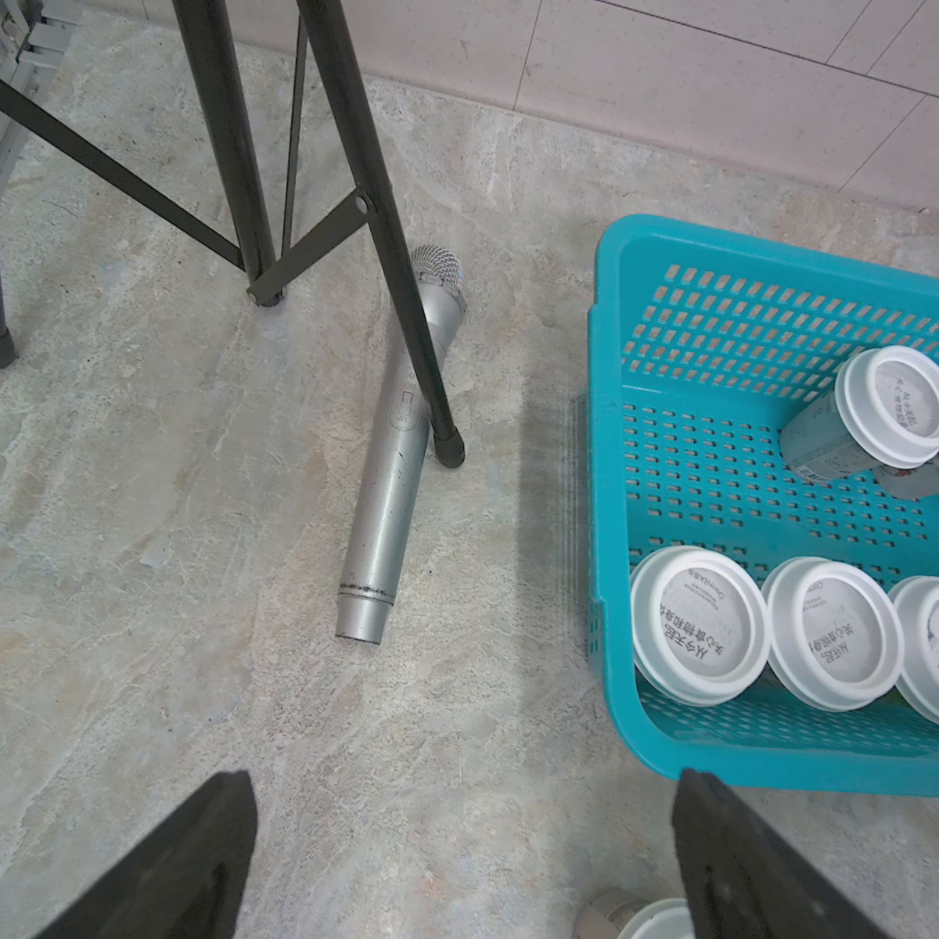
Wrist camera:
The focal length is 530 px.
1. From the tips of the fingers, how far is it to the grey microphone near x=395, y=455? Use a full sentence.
The straight-line distance between the gripper tips and the grey microphone near x=395, y=455 is 21.7cm.
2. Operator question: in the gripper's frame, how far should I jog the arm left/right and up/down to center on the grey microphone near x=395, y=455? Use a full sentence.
It's 4.2cm to the left and 3.1cm down in the gripper's frame.
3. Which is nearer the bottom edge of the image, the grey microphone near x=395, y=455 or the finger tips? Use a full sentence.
The finger tips are closer to the bottom edge than the grey microphone near x=395, y=455.
